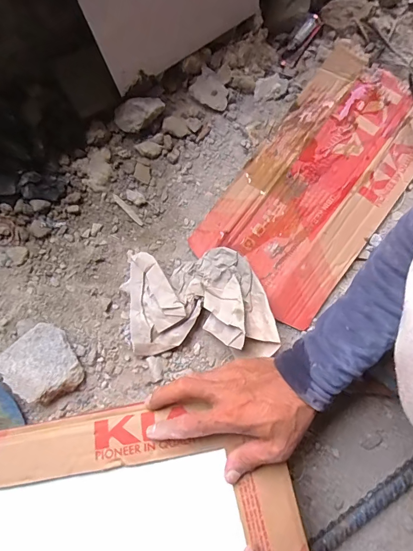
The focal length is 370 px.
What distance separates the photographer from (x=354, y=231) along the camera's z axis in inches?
20.31

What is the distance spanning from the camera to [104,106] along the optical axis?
1.814ft

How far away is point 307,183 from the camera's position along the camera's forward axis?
52.6cm

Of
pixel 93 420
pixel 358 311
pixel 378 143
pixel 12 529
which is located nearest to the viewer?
pixel 358 311

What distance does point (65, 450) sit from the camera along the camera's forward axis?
37.6 cm

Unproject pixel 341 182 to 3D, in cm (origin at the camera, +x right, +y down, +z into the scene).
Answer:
(19.3, -13.2, 52.3)

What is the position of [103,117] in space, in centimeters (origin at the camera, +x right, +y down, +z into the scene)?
(-15.5, -23.7, 55.0)

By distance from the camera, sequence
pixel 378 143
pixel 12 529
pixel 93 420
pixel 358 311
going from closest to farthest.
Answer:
pixel 358 311
pixel 93 420
pixel 12 529
pixel 378 143

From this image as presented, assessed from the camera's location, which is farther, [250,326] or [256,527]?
[250,326]

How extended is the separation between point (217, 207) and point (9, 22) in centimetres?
34.5

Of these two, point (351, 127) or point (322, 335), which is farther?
point (351, 127)

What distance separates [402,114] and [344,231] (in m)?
0.197

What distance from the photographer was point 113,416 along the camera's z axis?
15.33 inches

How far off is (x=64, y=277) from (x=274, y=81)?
43.1 cm

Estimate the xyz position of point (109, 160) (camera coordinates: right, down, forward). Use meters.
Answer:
(-0.142, -0.169, 0.540)

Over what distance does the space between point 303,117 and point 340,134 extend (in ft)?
0.195

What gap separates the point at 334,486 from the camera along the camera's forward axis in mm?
465

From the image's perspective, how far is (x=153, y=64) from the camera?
1.717 ft

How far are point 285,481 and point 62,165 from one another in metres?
0.507

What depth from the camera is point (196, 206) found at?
20.85 inches

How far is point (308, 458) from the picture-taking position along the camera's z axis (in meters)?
0.470

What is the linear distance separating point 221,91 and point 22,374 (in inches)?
19.20

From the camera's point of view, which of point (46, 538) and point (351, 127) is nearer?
point (46, 538)
